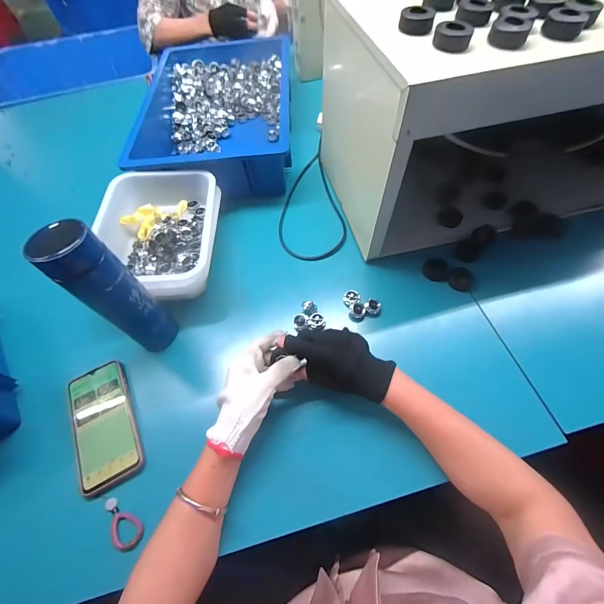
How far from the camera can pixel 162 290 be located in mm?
471

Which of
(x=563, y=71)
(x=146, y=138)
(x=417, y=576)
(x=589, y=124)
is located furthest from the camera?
(x=146, y=138)

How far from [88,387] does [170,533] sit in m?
0.263

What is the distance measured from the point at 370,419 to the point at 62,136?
1253 millimetres

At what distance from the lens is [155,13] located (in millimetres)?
1007

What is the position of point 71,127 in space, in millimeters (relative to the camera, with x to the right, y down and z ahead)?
(-764, -580, 1024)

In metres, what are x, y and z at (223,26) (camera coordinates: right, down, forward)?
(-0.246, -0.865, 0.968)

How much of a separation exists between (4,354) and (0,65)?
133.3 cm

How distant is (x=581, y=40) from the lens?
0.334 metres

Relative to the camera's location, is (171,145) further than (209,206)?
Yes

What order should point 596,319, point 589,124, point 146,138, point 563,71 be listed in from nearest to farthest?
1. point 563,71
2. point 596,319
3. point 589,124
4. point 146,138

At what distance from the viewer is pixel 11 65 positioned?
1.191 meters

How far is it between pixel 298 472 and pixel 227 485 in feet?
0.332

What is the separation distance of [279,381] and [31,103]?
117.9 cm

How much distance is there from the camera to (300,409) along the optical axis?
0.445 meters

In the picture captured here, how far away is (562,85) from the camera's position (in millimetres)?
341

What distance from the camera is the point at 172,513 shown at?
1.117 ft

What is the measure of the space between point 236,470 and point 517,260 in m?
0.558

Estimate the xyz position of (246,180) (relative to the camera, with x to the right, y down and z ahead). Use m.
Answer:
(-0.106, -0.232, 0.591)

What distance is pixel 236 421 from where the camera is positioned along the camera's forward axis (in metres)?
0.356

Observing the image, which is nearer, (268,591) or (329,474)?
(329,474)

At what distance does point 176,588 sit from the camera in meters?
0.324

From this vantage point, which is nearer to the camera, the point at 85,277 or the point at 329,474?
the point at 85,277
